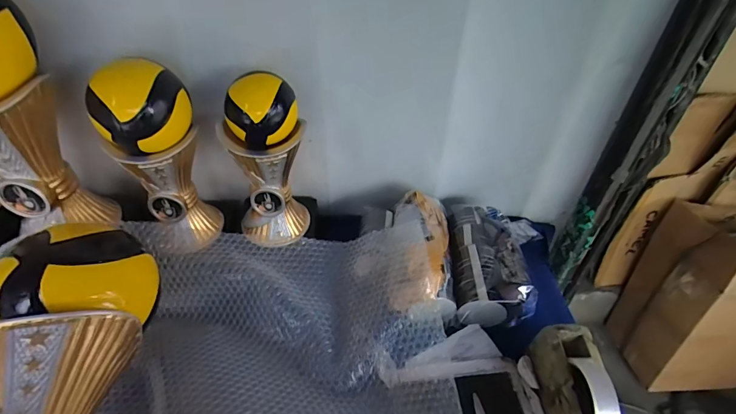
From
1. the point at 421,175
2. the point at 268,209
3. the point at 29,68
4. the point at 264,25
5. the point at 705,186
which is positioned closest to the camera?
the point at 29,68

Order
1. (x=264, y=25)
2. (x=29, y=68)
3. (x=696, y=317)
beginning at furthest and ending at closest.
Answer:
(x=696, y=317)
(x=264, y=25)
(x=29, y=68)

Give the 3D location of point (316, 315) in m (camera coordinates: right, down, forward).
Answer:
(-0.078, 0.163, 0.592)

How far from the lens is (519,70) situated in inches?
28.44

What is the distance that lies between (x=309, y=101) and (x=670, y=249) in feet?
3.69

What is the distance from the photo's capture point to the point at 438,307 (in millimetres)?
565

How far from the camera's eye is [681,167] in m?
1.08

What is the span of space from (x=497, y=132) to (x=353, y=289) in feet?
1.42

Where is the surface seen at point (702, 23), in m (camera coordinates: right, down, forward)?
(0.377, -0.207, 0.443)

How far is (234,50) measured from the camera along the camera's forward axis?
0.59m

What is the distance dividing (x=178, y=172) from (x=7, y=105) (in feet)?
0.65

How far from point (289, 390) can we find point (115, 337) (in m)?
0.22

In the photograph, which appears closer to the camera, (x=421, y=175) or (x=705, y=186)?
(x=421, y=175)

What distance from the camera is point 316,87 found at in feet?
2.07

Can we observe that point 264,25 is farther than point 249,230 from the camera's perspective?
No

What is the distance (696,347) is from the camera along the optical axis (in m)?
1.21

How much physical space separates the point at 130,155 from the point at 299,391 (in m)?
0.39

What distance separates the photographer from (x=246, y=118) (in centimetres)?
53.5

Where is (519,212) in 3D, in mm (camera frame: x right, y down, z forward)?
(321, 11, 833)

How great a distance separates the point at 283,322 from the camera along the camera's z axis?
23.35 inches

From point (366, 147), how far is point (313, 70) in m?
0.17

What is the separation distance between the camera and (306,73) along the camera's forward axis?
0.62m
